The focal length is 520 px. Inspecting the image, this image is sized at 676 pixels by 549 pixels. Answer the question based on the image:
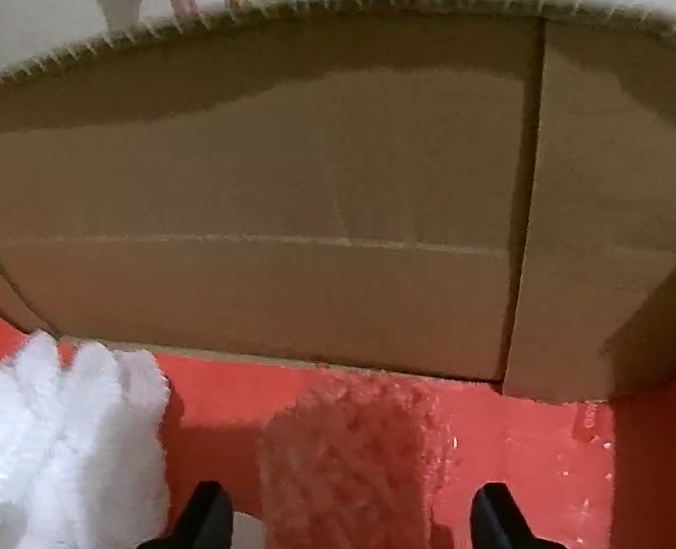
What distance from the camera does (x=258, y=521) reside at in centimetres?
16.4

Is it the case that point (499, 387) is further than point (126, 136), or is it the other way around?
point (499, 387)

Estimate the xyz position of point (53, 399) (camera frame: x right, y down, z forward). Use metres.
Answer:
(-0.085, 0.034, 0.136)

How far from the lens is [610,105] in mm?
94

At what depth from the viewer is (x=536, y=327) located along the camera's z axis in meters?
0.150

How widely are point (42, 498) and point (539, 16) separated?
0.538 ft

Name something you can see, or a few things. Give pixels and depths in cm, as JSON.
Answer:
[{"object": "red sponge", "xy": [344, 507], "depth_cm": 12.0}, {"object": "box", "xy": [268, 227], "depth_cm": 14.8}]

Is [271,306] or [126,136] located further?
[271,306]

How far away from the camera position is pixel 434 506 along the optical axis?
0.158m

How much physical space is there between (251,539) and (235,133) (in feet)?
0.423

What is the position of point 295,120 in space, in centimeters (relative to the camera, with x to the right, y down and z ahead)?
(-1.0, -3.6, 11.8)

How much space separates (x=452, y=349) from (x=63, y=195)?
13.9 centimetres

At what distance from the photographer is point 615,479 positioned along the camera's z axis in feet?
0.497

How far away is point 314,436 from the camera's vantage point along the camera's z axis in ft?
0.432

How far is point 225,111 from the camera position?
0.394ft

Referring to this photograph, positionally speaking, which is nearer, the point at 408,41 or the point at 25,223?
the point at 408,41

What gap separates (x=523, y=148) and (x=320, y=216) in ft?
0.183

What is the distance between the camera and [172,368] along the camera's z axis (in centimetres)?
21.1
